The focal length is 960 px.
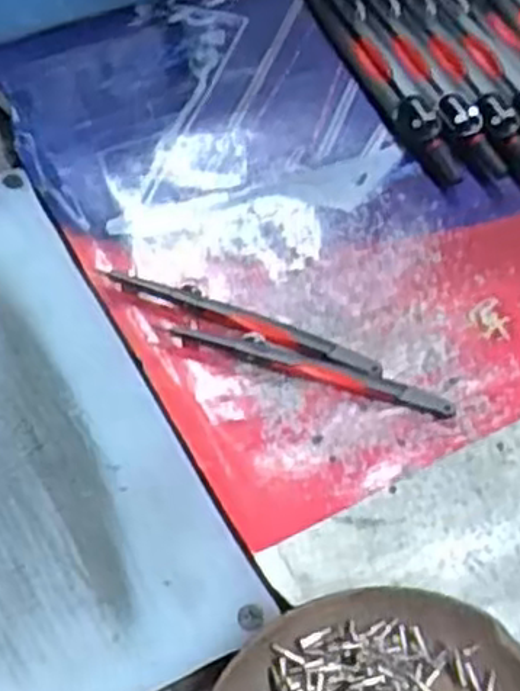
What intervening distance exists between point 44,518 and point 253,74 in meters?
0.217

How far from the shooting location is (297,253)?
0.373 m

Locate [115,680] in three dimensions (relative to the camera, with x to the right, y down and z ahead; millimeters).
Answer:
(-43, 100, 277)

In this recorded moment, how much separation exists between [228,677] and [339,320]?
14.0 centimetres

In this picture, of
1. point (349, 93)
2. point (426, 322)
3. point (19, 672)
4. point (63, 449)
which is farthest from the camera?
point (349, 93)

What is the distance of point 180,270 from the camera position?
14.17 inches

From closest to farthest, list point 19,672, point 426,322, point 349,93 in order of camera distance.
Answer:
point 19,672, point 426,322, point 349,93

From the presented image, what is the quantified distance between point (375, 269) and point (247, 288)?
0.165 feet

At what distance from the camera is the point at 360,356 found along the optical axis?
0.350 m

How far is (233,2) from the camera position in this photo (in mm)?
446

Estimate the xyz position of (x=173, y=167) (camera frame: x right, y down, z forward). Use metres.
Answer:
(-0.035, -0.070, 0.387)

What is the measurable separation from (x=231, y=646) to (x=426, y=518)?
80mm

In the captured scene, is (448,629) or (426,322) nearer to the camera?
(448,629)

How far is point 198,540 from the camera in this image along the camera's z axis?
30.3 centimetres

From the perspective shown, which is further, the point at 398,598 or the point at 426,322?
the point at 426,322

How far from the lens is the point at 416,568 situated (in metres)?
0.313

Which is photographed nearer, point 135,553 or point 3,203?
point 135,553

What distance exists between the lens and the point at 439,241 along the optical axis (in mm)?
382

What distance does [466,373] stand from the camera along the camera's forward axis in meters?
0.353

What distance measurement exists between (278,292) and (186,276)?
3.5 centimetres

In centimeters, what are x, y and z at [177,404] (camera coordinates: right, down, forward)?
(-2.9, 2.1, 33.4)

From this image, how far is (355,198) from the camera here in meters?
0.390

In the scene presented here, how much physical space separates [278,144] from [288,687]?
0.221 metres
